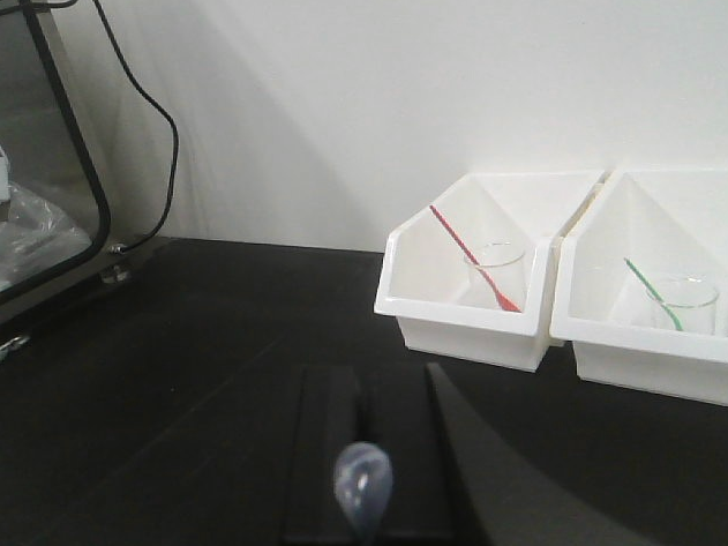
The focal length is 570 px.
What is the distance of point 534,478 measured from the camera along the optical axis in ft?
0.261

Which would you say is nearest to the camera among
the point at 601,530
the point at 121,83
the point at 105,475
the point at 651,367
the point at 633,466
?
the point at 601,530

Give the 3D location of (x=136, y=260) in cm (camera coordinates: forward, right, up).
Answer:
(96.6, -38.3, 2.2)

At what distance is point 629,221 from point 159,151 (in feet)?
2.413

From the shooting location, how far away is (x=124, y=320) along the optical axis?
29.40 inches

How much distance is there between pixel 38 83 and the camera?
772mm

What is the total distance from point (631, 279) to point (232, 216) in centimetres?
61.3

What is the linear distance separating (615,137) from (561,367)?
0.793 ft

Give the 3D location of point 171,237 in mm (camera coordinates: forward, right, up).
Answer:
(1050, -354, 66)

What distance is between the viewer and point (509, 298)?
0.537 m

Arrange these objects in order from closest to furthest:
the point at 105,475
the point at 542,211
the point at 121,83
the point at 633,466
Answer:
the point at 633,466, the point at 105,475, the point at 542,211, the point at 121,83

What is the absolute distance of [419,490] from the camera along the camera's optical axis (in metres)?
0.081

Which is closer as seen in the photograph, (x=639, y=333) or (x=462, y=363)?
(x=639, y=333)

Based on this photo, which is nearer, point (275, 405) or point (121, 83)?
point (275, 405)

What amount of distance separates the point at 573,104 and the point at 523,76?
0.193ft

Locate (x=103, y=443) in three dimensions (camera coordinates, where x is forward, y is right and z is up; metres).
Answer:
(0.515, -0.231, -0.151)

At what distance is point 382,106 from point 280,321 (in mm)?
286

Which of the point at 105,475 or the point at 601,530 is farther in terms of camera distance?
the point at 105,475

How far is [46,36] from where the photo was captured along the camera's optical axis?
764 mm

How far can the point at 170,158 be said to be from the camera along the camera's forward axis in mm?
947

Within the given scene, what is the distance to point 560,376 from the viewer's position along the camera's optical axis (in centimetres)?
47.6

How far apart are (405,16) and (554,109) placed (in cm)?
19.2

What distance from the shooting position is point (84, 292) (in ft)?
2.779
